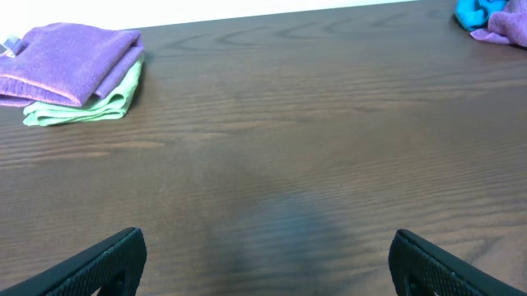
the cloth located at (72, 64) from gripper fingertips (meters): 0.36
